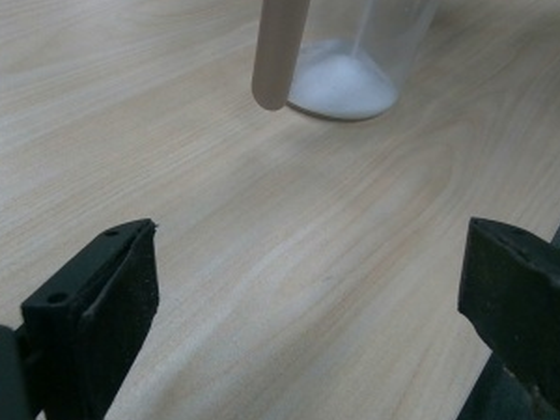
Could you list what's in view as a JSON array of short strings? ["clear container with white contents", "tan rounded bar", "wood-grain surface", "two black gripper fingers"]
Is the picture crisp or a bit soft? A bit soft and grainy
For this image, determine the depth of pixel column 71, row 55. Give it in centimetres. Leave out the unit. 22
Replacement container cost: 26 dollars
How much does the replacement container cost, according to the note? 26 dollars
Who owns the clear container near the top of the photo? The photo can't tell me who owns it.
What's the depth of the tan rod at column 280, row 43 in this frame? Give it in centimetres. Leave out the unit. 15
